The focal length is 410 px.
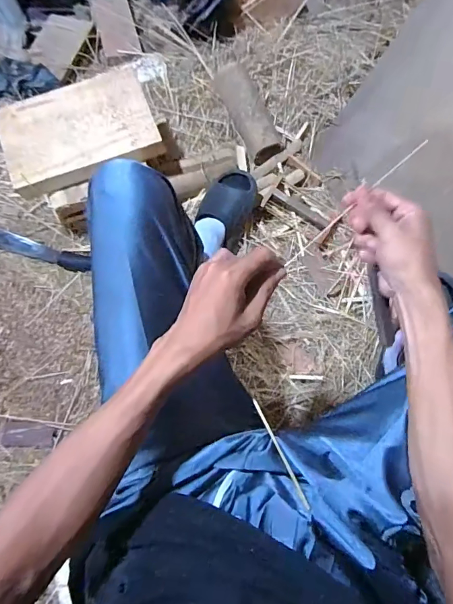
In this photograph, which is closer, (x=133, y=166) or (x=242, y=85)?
(x=133, y=166)

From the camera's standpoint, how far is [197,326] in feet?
1.210

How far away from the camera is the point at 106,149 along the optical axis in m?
0.795

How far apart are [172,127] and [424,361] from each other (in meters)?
0.860

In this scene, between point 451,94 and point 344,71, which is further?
point 344,71

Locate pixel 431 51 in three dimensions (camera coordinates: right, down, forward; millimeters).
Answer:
(370, -453, 687)

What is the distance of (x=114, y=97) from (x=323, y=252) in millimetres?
525

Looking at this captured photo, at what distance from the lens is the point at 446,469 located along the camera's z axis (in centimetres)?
34.4

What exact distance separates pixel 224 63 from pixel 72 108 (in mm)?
403

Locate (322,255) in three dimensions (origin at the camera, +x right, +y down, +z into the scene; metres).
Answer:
(0.215, -0.104, 0.883)

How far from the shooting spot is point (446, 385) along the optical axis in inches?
13.71

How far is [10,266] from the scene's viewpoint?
92.9cm

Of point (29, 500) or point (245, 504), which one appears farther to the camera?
point (245, 504)

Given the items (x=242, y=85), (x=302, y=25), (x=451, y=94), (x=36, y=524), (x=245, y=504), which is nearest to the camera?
(x=36, y=524)

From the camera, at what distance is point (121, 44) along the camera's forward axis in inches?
43.63

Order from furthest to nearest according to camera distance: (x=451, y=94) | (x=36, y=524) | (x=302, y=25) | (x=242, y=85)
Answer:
(x=302, y=25), (x=242, y=85), (x=451, y=94), (x=36, y=524)

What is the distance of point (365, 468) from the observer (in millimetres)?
410

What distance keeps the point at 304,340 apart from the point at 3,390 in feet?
1.914

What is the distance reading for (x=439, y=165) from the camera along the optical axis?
70.5 centimetres

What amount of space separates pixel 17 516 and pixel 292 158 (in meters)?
0.845

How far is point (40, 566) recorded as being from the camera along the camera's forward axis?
342 mm

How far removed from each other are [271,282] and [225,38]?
0.920 m

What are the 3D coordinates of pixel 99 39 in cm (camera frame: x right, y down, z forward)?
(-32.6, -68.9, 110.2)
